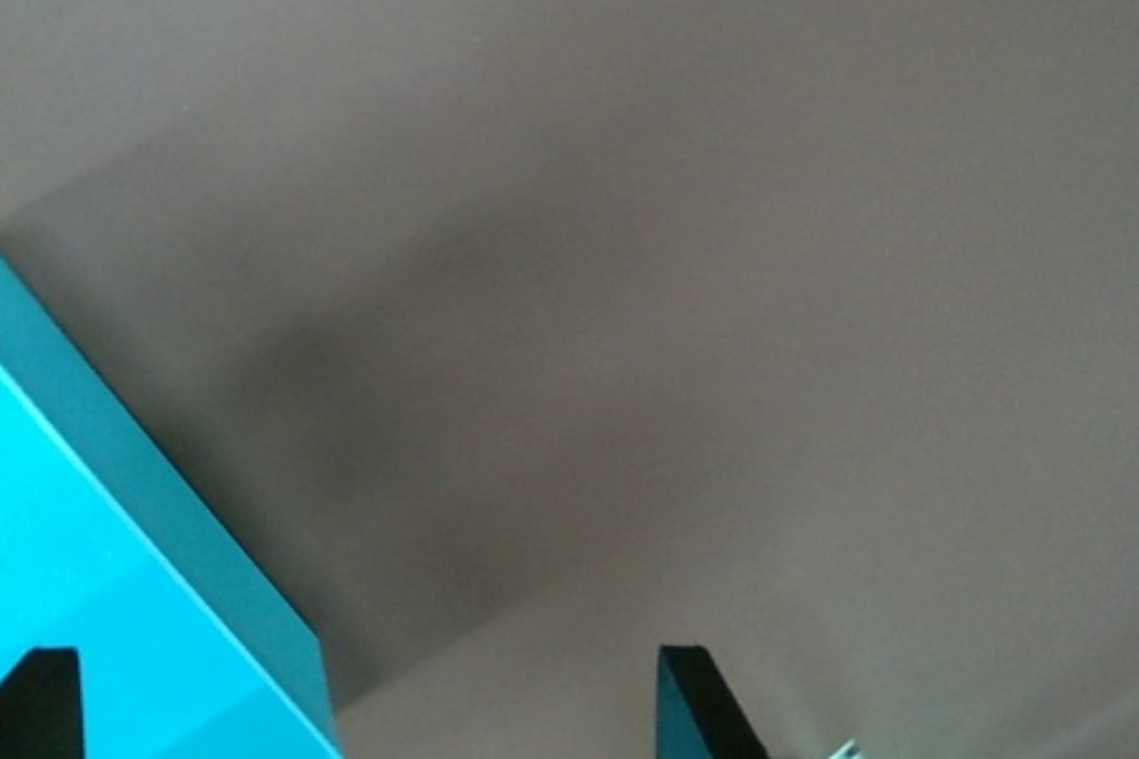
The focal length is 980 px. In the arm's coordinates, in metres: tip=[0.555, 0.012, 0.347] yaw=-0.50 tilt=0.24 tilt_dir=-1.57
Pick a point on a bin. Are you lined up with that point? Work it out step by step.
Bin: pixel (162, 539)
Where the gripper would land: (329, 214)
Error right in the picture: about -0.085 m
Error up in the picture: about -0.130 m
Picture right, in the arm's axes = (cos(yaw), sin(yaw)) = (cos(-0.50), sin(-0.50)) = (0.878, -0.479)
Picture up, in the arm's axes = (-sin(yaw), cos(yaw)) = (0.479, 0.878)
Move = error right * picture right + error up * picture up = -0.085 * (0.878, -0.479) + (-0.130) * (0.479, 0.878) = (-0.137, -0.073) m
New position = tip + move = (0.555, 0.012) + (-0.137, -0.073) = (0.418, -0.061) m
Distance to move = sqrt((-0.137)^2 + (-0.073)^2) = 0.155 m
Lined up (within 0.02 m)? 0.155 >= 0.02, so no
